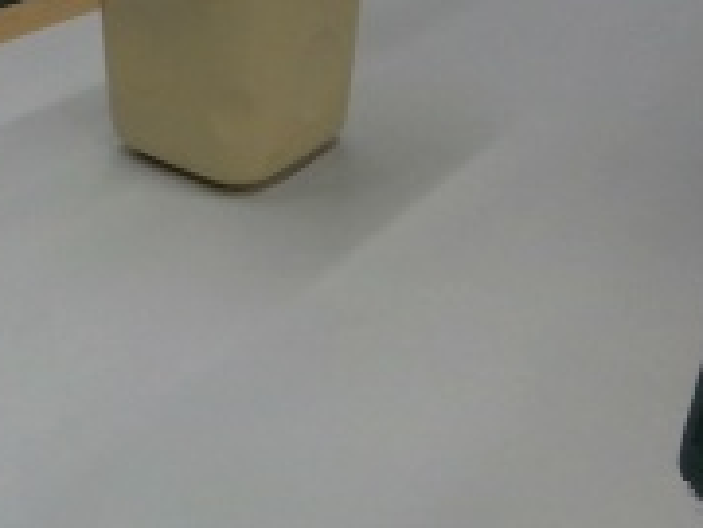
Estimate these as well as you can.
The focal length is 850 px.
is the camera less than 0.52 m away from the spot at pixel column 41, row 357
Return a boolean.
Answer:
True
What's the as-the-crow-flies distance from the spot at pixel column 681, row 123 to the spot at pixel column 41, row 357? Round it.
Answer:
Approximately 0.32 m
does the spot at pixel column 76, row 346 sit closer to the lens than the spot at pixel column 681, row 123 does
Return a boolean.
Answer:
True
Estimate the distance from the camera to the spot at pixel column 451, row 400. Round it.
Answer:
Approximately 0.25 m
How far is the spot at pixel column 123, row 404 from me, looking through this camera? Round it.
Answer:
Approximately 0.24 m
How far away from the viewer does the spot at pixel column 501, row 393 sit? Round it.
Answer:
Approximately 0.26 m
